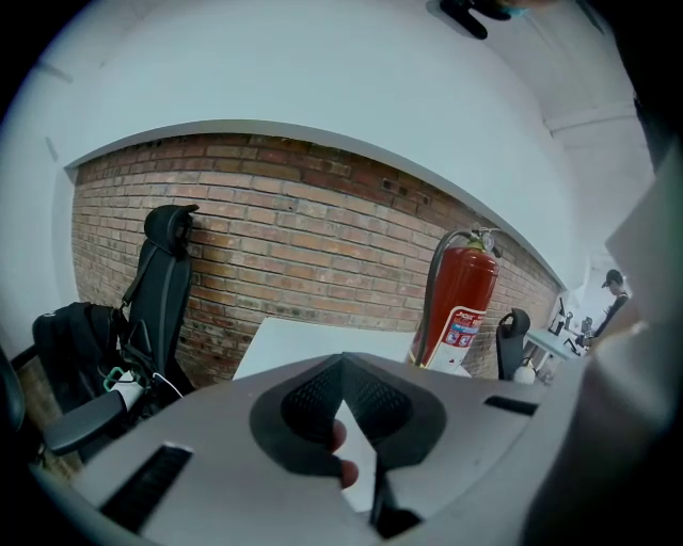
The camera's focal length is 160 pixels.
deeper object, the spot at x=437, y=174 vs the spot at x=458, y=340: the spot at x=437, y=174
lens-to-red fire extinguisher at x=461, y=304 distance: 260 mm
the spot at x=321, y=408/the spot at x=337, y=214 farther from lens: the spot at x=337, y=214
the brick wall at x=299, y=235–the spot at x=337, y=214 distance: 164 mm
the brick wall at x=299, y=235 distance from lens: 583 mm
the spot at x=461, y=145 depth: 435 mm
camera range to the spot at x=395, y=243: 649 mm
